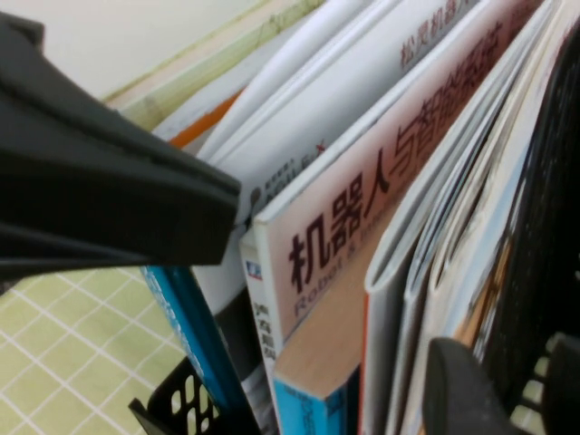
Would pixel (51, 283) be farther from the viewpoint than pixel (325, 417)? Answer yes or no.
Yes.
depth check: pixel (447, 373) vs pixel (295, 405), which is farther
Pixel (295, 405).
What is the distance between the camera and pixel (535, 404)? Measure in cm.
38.5 centimetres.
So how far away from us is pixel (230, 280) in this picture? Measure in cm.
19.0 centimetres.
